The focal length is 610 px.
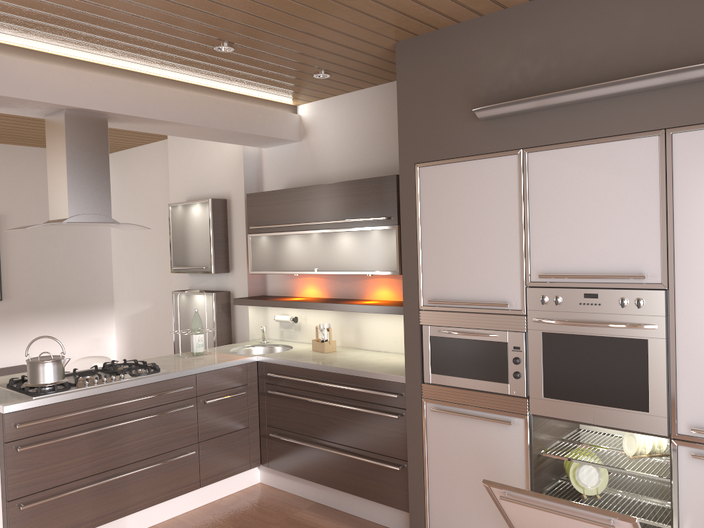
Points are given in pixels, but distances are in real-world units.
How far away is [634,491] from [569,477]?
1.59ft

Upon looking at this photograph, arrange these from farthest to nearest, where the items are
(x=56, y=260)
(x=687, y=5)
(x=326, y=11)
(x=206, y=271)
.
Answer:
(x=56, y=260), (x=206, y=271), (x=326, y=11), (x=687, y=5)

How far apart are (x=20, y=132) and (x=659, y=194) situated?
5.01 m

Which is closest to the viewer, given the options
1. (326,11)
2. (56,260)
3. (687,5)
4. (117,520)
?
(687,5)

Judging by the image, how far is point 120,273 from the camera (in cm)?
643

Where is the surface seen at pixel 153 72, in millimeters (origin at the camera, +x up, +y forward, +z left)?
(1140, 3630, 1181)

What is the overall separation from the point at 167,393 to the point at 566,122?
8.60ft

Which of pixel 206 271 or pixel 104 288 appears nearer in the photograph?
pixel 206 271

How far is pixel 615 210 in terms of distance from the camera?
254 cm

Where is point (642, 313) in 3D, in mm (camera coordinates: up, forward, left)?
(-202, 2474, -1179)

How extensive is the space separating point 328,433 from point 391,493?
1.76 ft

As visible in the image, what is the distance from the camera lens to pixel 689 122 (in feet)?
7.67

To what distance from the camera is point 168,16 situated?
2776 mm

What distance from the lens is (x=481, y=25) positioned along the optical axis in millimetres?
2899

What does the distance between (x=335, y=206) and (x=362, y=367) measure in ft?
3.45

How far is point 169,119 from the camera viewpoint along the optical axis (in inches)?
147

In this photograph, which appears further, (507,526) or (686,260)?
(507,526)

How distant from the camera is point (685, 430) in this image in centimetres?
240

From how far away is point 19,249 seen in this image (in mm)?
5836

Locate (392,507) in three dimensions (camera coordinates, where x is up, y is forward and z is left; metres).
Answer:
(-1.37, 3.43, -0.23)

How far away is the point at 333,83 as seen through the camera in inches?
157

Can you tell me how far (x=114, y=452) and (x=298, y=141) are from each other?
8.15 feet

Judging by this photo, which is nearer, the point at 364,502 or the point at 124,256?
the point at 364,502
